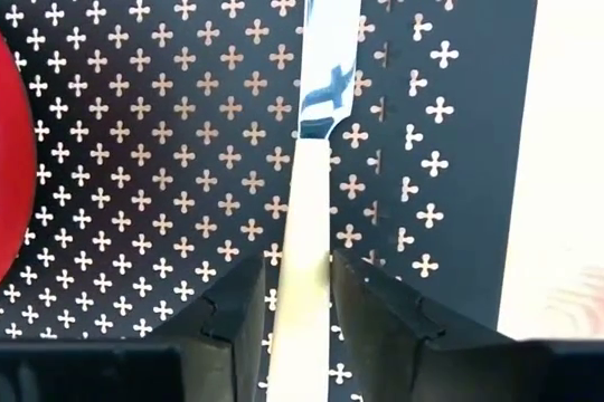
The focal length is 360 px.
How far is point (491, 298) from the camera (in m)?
0.114
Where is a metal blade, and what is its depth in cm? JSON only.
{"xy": [331, 22], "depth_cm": 11.1}
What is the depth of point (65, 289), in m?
0.142
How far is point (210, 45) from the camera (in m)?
0.119
